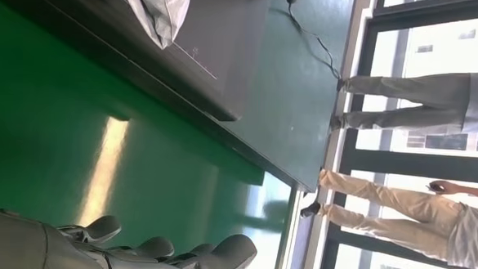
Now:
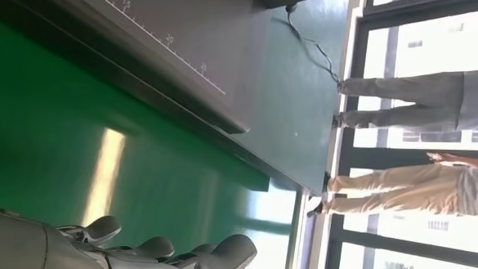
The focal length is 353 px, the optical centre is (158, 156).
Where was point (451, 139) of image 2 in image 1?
[455, 146]
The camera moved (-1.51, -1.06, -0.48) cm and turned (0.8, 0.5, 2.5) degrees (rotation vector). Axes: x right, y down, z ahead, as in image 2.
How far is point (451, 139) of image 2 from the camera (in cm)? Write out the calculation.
In image 1: (455, 146)
Lens distortion: small
With the camera's turn undone = (455, 146) rotated by (-0.8, -0.5, -2.5) degrees = (449, 138)
Parallax in x = 449 − 451 = -2 px, too small to triangulate
Estimated depth ≈ 245.1 cm
